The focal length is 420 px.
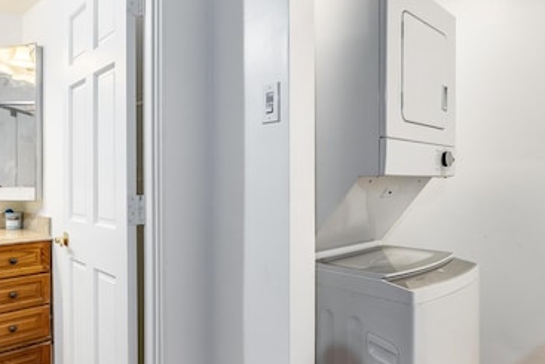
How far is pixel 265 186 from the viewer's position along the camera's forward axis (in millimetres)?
1387

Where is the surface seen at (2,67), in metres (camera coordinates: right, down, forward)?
(-1.73, -0.73, 2.76)

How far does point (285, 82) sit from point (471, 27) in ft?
4.86

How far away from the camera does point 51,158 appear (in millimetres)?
2570

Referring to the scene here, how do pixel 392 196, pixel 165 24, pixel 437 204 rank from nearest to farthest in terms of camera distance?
pixel 165 24
pixel 392 196
pixel 437 204

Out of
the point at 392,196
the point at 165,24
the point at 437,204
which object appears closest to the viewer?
the point at 165,24

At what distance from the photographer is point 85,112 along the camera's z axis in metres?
1.76

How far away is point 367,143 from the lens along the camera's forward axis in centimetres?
150

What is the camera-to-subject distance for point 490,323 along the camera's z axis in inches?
84.6

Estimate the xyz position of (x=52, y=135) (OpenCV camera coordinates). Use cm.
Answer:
(-130, -27, 254)

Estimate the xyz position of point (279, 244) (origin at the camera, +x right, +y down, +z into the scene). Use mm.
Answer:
(26, 201, 1342)

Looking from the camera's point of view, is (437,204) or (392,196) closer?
(392,196)

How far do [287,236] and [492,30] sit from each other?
1.69 meters

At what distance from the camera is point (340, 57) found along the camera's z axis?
161 cm

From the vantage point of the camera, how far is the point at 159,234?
1.44 metres

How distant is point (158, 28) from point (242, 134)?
17.8 inches

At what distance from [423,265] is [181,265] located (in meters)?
0.91

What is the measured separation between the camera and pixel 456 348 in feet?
4.83

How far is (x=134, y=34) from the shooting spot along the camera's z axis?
149cm

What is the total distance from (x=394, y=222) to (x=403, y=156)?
66 cm

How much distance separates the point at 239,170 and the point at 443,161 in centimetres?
91

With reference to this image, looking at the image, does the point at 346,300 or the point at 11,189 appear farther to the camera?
the point at 11,189

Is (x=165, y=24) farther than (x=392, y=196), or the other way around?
(x=392, y=196)
